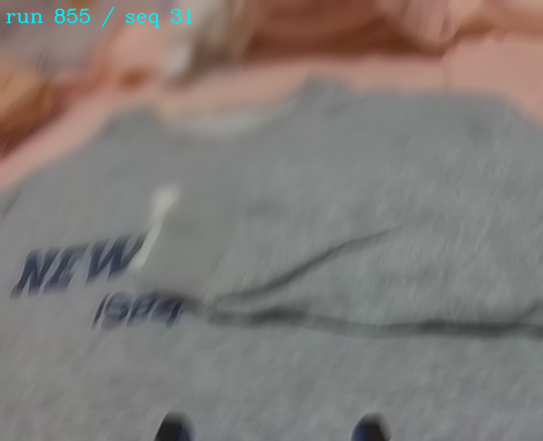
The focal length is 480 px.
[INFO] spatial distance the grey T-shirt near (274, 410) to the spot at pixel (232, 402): 17 millimetres
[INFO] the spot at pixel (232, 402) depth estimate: 164 millimetres
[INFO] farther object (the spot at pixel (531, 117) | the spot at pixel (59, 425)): The spot at pixel (531, 117)
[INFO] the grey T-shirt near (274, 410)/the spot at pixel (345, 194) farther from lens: The spot at pixel (345, 194)
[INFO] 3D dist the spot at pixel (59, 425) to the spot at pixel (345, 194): 169 millimetres
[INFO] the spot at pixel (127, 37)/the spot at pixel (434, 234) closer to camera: The spot at pixel (434, 234)
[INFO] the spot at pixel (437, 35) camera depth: 347 millimetres
